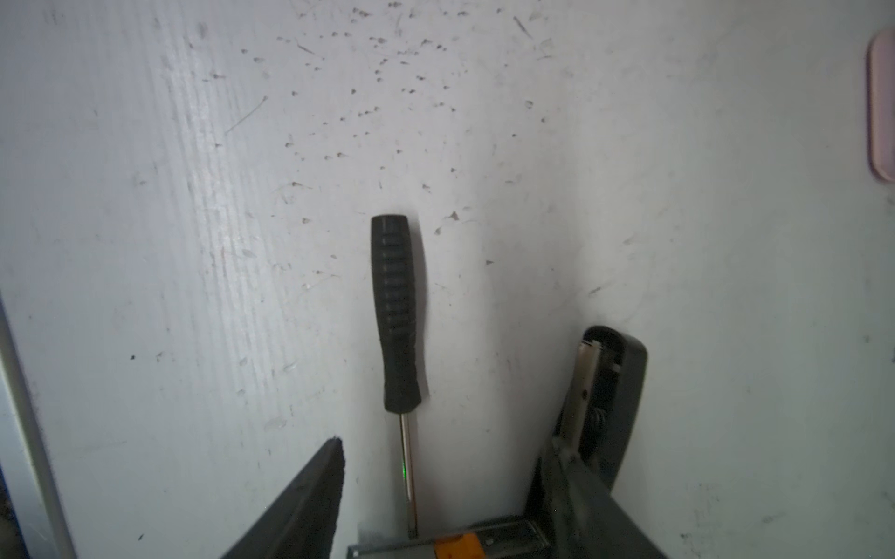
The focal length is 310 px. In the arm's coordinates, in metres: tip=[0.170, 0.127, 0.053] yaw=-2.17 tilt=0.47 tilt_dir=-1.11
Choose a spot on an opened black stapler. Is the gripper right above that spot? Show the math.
Opened black stapler: pixel (625, 387)
Where the gripper would land: (421, 402)
Offset right in the picture: about 0.083 m
Offset up in the picture: about 0.004 m
Picture right, in the arm's axes = (cos(yaw), sin(yaw)) = (cos(-2.17), sin(-2.17)) = (-0.564, -0.826)
Picture up, in the arm's axes = (-sin(yaw), cos(yaw)) = (0.826, -0.564)
Move = offset right * picture right + offset up * picture up = 0.083 * (-0.564, -0.826) + 0.004 * (0.826, -0.564) = (-0.044, -0.071) m
Target = tip + move = (0.170, 0.127) + (-0.044, -0.071) = (0.126, 0.056) m
Distance to move = sqrt((-0.044)^2 + (-0.071)^2) = 0.084 m
Lined up (within 0.02 m)? 0.084 >= 0.02, so no
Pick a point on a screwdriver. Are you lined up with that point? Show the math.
Screwdriver: pixel (394, 310)
Where the gripper would land: (421, 402)
Offset right in the picture: about -0.011 m
Offset up in the picture: about 0.036 m
Picture right, in the arm's axes = (cos(yaw), sin(yaw)) = (cos(-2.17), sin(-2.17)) = (-0.564, -0.826)
Picture up, in the arm's axes = (-sin(yaw), cos(yaw)) = (0.826, -0.564)
Move = offset right * picture right + offset up * picture up = -0.011 * (-0.564, -0.826) + 0.036 * (0.826, -0.564) = (0.036, -0.011) m
Target = tip + move = (0.170, 0.127) + (0.036, -0.011) = (0.206, 0.116) m
Distance to move = sqrt(0.036^2 + (-0.011)^2) = 0.038 m
Lined up (within 0.02 m)? 0.038 >= 0.02, so no
